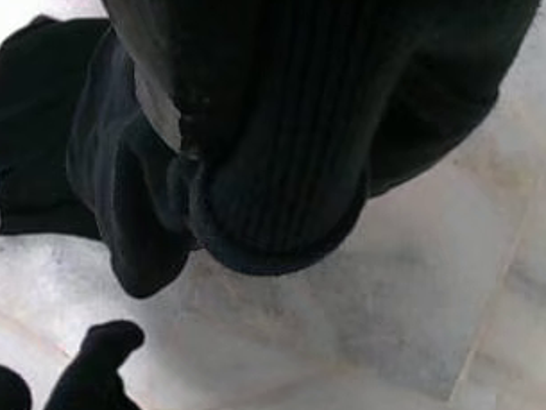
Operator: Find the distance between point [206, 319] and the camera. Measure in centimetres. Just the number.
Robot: 59.2
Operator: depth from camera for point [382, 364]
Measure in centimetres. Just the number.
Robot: 61.2
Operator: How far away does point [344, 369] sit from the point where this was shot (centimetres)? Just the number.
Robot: 60.8
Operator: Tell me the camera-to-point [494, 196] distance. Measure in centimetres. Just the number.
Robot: 61.9
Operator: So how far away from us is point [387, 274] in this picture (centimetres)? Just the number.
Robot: 61.1
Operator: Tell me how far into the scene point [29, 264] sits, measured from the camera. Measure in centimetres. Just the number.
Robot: 57.3
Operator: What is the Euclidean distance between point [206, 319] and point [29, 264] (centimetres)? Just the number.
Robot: 15.3
